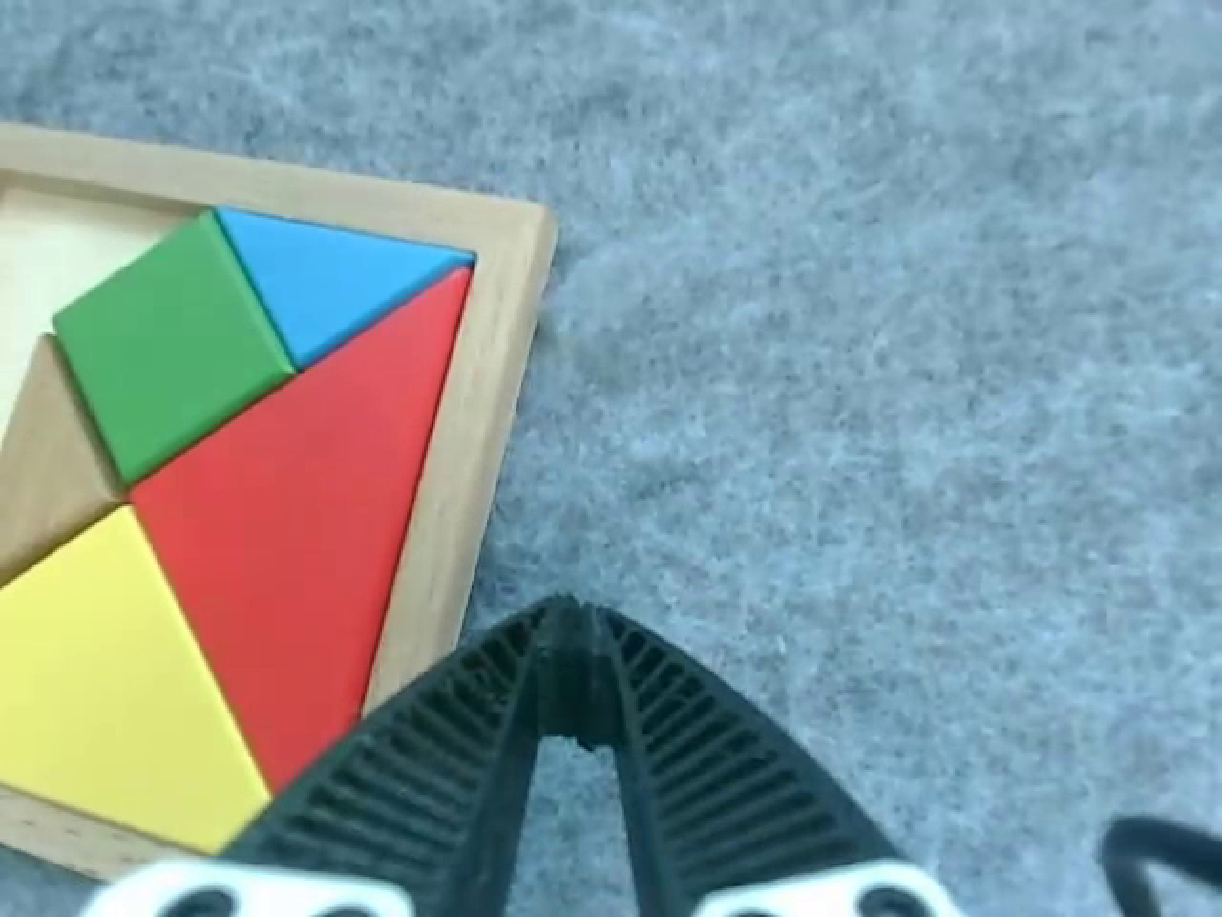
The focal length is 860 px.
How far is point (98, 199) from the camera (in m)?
0.158
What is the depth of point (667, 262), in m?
0.143
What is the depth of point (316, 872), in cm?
7.8
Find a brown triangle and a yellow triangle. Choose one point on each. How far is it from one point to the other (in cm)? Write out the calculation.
Brown triangle: pixel (58, 476), depth ≈ 14.4 cm
Yellow triangle: pixel (121, 734), depth ≈ 13.5 cm
Difference in the image plane ≈ 4.3 cm
Depth difference = 14.4 - 13.5 = 0.9 cm
Straight-line distance = √(difference in the image plane² + depth difference²) = √(4.3² + 0.9²) = 4.4 cm
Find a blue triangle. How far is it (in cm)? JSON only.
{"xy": [325, 281], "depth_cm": 14.1}
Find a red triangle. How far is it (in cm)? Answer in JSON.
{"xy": [273, 520], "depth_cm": 13.6}
